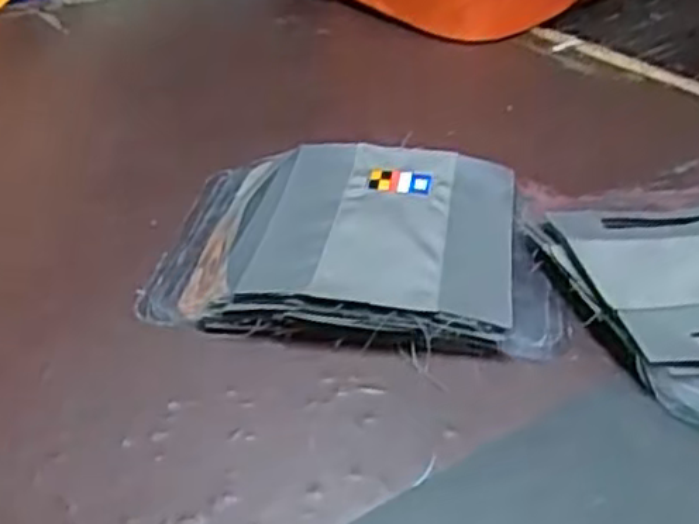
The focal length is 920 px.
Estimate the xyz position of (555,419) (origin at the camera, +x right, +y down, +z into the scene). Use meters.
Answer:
(0.113, 0.086, 0.501)

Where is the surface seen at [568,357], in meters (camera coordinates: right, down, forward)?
(0.133, 0.058, 0.555)

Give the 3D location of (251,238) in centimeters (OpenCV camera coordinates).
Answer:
(-6.8, -1.6, 63.9)

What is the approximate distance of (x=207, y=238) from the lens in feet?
2.205

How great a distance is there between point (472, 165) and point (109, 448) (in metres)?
0.377

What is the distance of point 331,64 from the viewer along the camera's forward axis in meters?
1.170

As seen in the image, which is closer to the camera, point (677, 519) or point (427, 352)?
point (677, 519)

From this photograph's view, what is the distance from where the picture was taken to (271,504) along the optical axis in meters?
0.457

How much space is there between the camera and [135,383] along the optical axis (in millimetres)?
535

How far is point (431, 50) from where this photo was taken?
1.128 metres

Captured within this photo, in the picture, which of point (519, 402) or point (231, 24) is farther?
point (231, 24)

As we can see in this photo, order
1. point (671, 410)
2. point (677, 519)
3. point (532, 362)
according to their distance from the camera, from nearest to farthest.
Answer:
point (677, 519), point (671, 410), point (532, 362)

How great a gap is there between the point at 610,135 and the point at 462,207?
218 millimetres

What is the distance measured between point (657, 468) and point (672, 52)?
0.694m

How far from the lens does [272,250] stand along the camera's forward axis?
2.018 feet

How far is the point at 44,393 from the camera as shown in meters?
0.538

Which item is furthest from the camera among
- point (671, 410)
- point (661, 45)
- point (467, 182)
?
point (661, 45)

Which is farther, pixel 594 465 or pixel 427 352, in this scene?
pixel 427 352

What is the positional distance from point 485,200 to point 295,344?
20.5 centimetres

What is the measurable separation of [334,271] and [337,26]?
0.612 meters

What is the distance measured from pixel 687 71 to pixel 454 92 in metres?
0.281

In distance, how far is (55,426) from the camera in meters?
0.509

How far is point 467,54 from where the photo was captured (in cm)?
112.4
